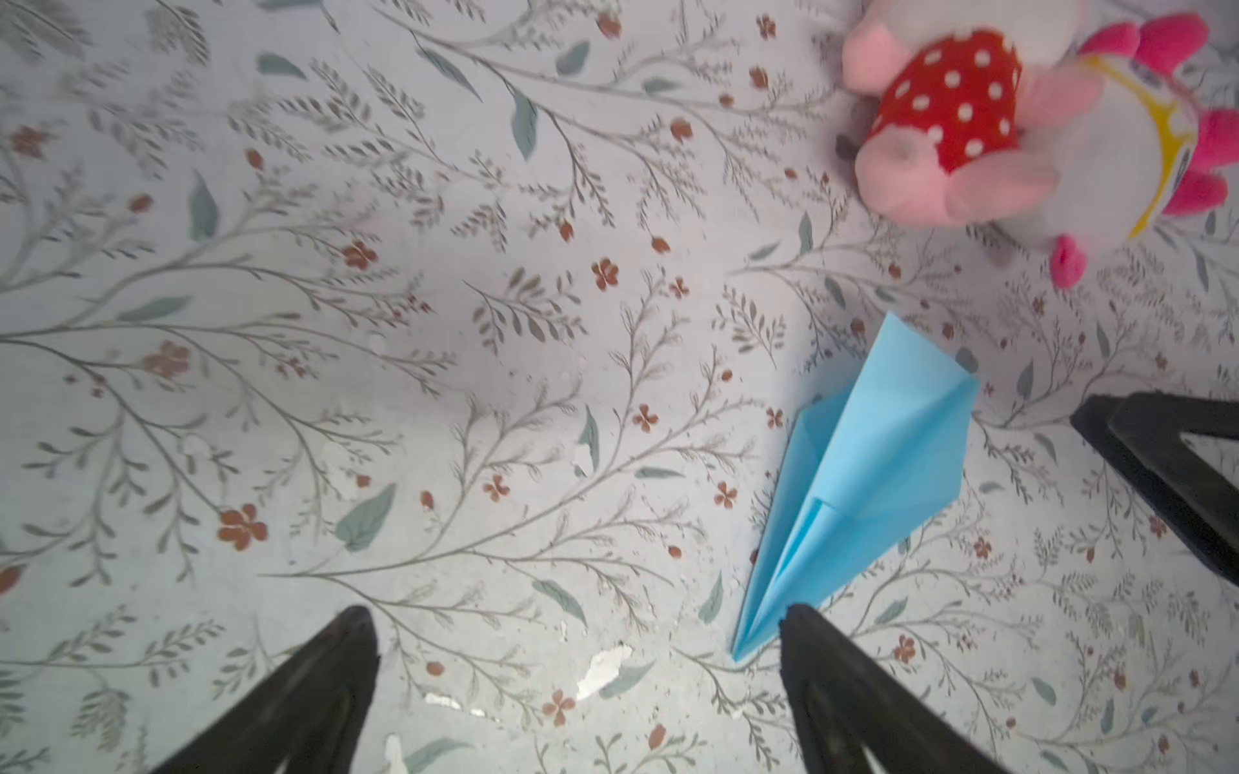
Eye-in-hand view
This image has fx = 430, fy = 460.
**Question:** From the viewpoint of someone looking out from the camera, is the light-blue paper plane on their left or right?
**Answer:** right

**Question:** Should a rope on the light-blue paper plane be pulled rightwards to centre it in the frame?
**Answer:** no

